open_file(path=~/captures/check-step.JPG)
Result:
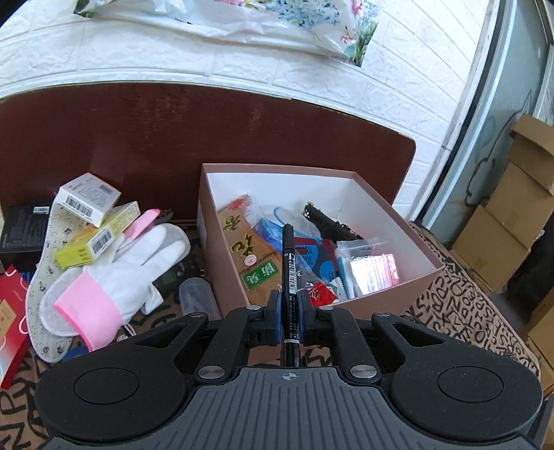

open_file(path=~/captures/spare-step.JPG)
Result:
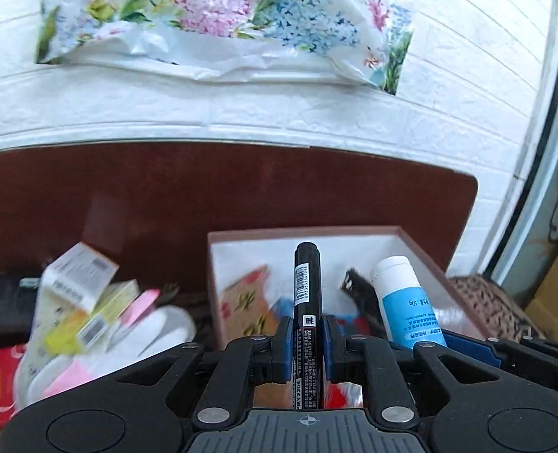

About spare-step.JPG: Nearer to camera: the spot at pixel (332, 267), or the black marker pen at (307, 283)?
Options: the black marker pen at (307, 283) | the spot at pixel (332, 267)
the black marker pen at (307, 283)
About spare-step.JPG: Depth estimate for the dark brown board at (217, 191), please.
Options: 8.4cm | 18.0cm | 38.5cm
38.5cm
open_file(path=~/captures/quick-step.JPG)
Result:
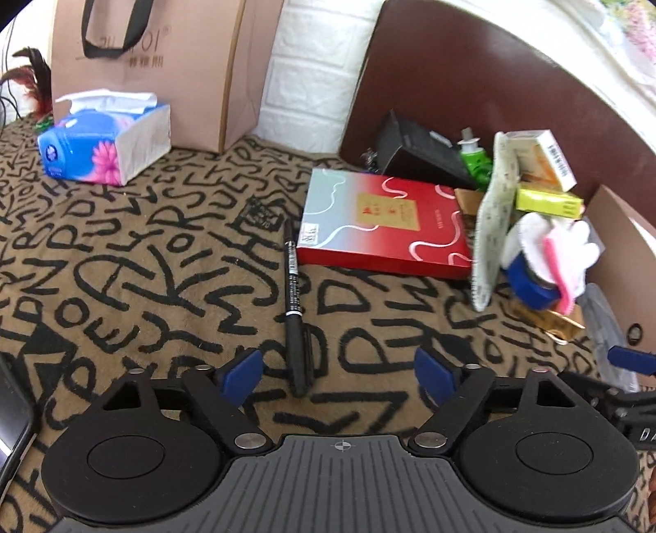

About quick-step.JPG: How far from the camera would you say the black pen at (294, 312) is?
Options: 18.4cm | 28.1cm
18.4cm
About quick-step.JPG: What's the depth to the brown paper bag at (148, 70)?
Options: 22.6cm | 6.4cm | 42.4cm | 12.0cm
22.6cm
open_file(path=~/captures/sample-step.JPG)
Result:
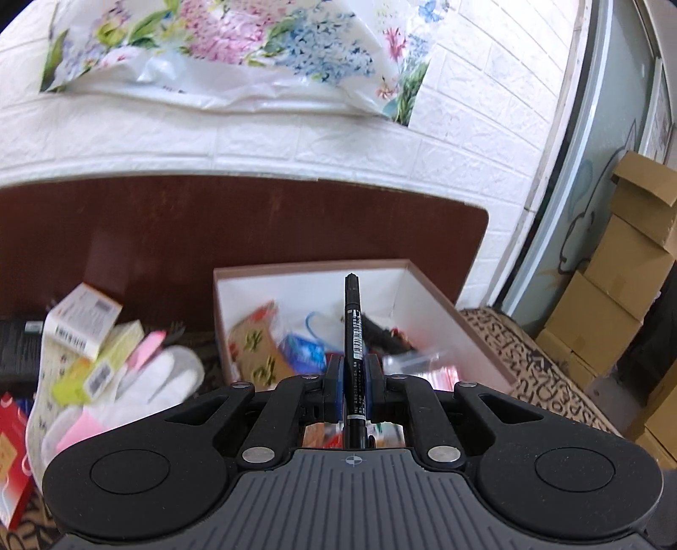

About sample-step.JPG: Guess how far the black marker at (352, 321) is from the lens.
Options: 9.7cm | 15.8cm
15.8cm
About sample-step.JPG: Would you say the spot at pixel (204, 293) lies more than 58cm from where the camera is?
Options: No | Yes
No
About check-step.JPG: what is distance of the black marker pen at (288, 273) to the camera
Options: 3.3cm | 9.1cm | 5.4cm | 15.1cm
15.1cm
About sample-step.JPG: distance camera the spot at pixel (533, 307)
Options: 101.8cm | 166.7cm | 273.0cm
101.8cm
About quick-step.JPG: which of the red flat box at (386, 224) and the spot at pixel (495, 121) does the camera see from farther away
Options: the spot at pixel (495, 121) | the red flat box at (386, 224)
the spot at pixel (495, 121)
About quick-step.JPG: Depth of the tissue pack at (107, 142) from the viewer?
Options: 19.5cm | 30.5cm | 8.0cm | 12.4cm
19.5cm
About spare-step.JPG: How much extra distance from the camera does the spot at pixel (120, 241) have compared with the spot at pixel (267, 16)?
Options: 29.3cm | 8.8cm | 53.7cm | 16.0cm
8.8cm
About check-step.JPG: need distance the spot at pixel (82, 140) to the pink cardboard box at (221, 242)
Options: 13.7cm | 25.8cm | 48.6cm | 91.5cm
25.8cm
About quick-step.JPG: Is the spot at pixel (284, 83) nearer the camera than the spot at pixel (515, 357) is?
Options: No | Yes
No
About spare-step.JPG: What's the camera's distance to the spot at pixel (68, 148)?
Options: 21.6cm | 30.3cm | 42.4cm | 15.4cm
30.3cm
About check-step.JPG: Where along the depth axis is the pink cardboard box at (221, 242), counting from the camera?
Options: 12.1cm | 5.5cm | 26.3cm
26.3cm
